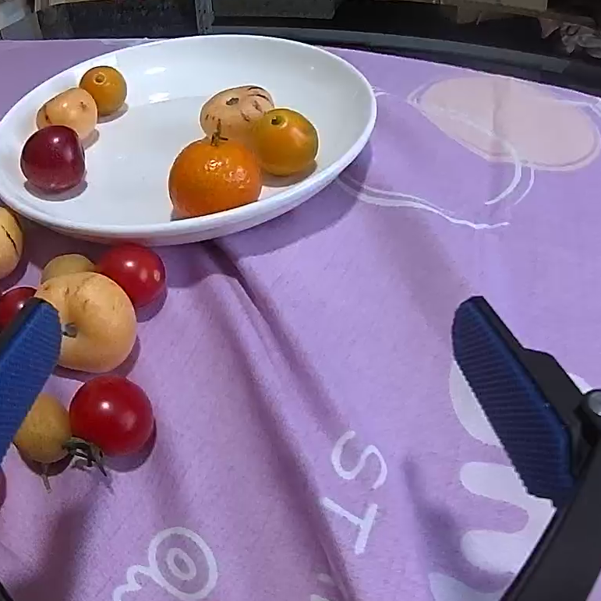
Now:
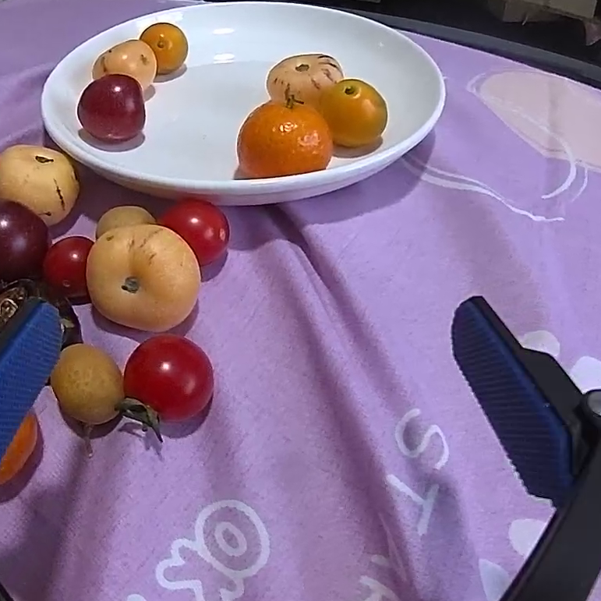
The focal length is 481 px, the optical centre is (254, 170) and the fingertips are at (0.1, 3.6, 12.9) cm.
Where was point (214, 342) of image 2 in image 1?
[156, 380]
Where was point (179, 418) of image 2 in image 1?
[122, 454]
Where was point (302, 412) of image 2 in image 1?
[243, 441]
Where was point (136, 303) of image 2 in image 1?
[77, 347]
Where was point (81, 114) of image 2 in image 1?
[24, 167]
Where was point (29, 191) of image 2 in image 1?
out of view
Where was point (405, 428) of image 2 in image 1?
[342, 450]
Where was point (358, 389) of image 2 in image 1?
[291, 415]
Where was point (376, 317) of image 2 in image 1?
[310, 343]
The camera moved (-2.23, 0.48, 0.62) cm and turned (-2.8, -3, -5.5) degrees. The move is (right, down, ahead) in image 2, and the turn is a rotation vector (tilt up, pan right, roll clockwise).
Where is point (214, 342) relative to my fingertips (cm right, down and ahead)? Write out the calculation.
Match in image 1: (156, 380)
Lens distortion: too large to triangulate
Estimated depth ≈ 17.9 cm
Right of the camera ≈ -1.6 cm
Down from the camera ≈ 6.7 cm
From the fingertips = (right, down, depth) - fingertips = (-1.6, 6.7, 17.9) - (0.1, 3.6, 12.9) = (-1.7, 3.1, 5.0) cm
Between the fingers? no
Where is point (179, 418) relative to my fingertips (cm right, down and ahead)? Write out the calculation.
Match in image 1: (122, 454)
Lens distortion: too large to triangulate
Estimated depth ≈ 14.3 cm
Right of the camera ≈ -2.5 cm
Down from the camera ≈ 8.3 cm
From the fingertips = (right, down, depth) - fingertips = (-2.5, 8.3, 14.3) - (0.1, 3.6, 12.9) = (-2.6, 4.7, 1.4) cm
Between the fingers? no
